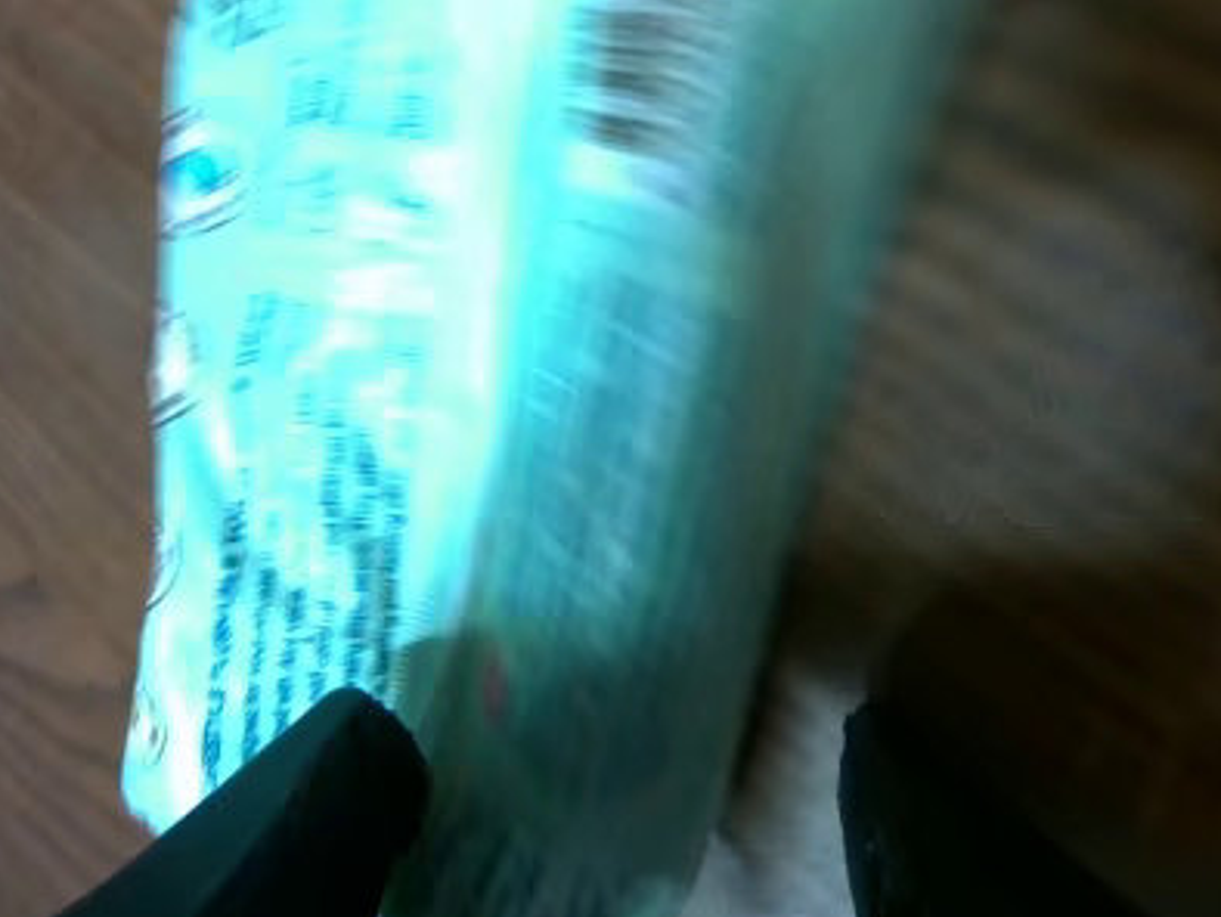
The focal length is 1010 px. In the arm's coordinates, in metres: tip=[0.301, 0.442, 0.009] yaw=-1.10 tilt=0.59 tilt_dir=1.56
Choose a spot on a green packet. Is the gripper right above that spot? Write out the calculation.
Green packet: at (559, 51)
Where the gripper would land: (667, 706)
Error right in the image ~ -0.013 m
Error up in the image ~ 0.065 m
Image right, in the arm's axes = (cos(yaw), sin(yaw)) = (cos(-1.10), sin(-1.10)) = (0.454, -0.891)
Image up, in the arm's axes = (-sin(yaw), cos(yaw)) = (0.891, 0.454)
Move = error right * image right + error up * image up = -0.013 * (0.454, -0.891) + 0.065 * (0.891, 0.454) = (0.052, 0.041) m
Goal = tip + move = (0.301, 0.442) + (0.052, 0.041) = (0.353, 0.483) m
Distance to move = sqrt(0.052**2 + 0.041**2) = 0.066 m
Lined up (within 0.02 m)? 0.066 >= 0.02, so no
